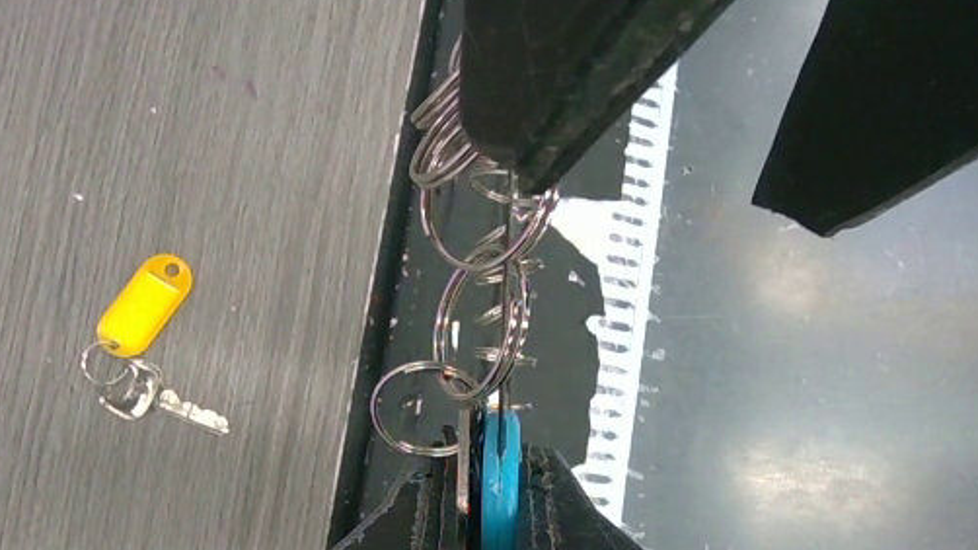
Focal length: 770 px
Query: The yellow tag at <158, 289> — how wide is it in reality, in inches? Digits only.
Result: 0.9
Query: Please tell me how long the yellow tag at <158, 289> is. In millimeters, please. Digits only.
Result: 48
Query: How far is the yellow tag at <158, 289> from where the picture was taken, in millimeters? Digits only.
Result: 322
